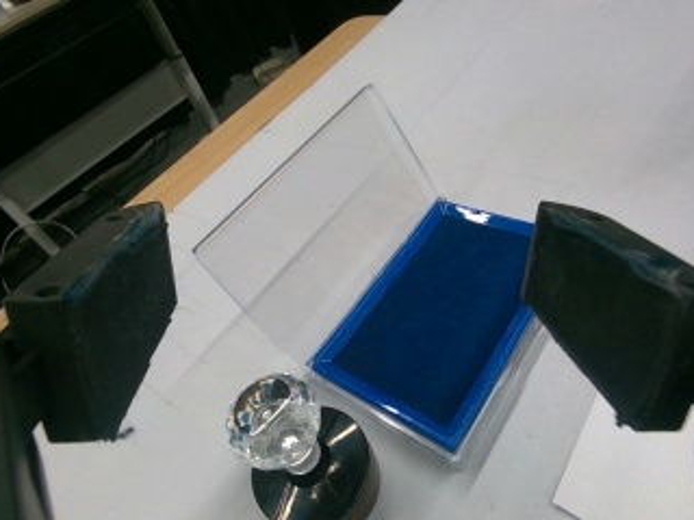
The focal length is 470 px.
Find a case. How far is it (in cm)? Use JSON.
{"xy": [432, 326], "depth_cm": 23.5}
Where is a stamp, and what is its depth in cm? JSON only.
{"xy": [291, 436], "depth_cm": 16.0}
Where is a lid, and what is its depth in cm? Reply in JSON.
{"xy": [322, 232], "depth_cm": 26.0}
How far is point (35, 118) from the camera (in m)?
1.410
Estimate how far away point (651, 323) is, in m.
0.072
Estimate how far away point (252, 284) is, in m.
0.231
